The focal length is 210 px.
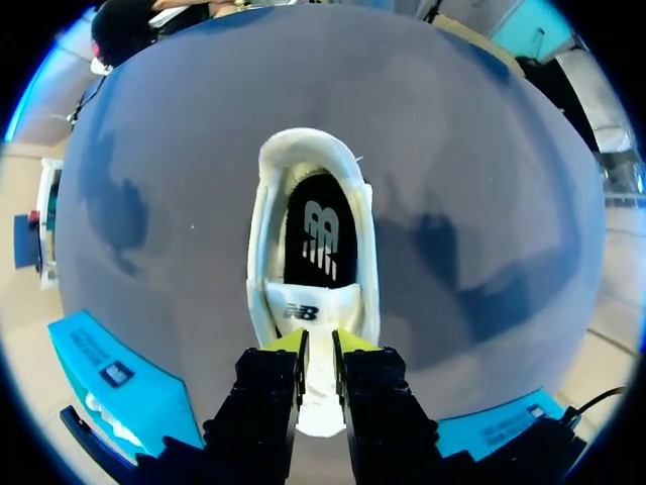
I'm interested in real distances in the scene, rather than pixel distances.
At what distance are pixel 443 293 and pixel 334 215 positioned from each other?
0.493 ft

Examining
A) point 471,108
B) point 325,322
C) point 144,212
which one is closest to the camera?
point 325,322

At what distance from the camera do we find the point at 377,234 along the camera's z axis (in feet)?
0.657

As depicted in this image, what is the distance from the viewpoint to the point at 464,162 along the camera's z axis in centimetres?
18.8

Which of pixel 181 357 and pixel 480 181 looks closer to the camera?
pixel 480 181

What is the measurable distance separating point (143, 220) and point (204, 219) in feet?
0.368

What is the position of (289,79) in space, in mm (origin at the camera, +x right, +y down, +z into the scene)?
(-37, -195, 190)

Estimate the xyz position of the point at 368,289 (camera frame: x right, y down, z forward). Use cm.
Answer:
(2.7, 2.4, 11.9)

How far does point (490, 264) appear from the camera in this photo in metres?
0.196

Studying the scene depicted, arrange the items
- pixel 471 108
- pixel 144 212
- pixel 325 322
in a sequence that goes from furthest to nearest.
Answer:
pixel 144 212 > pixel 471 108 > pixel 325 322

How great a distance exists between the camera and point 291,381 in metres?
0.064

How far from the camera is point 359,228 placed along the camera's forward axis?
11.8cm

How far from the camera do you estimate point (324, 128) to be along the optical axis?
0.194m

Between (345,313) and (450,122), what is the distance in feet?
0.785

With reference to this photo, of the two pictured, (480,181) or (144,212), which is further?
(144,212)

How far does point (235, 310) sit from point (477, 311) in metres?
0.286

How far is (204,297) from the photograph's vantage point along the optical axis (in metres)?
0.216

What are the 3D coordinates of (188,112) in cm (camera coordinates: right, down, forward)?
(-17.5, -17.7, 19.9)

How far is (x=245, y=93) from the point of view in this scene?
19.4cm

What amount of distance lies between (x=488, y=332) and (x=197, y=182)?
1.338 feet

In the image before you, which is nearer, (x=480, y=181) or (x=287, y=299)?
(x=287, y=299)

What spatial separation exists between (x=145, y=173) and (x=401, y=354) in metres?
0.403

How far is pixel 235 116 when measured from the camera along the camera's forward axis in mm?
197
